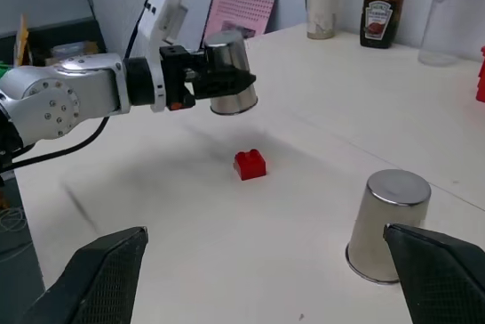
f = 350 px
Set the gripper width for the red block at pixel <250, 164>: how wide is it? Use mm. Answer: I'd say 38 mm.
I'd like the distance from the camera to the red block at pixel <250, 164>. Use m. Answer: I'd say 0.406 m.
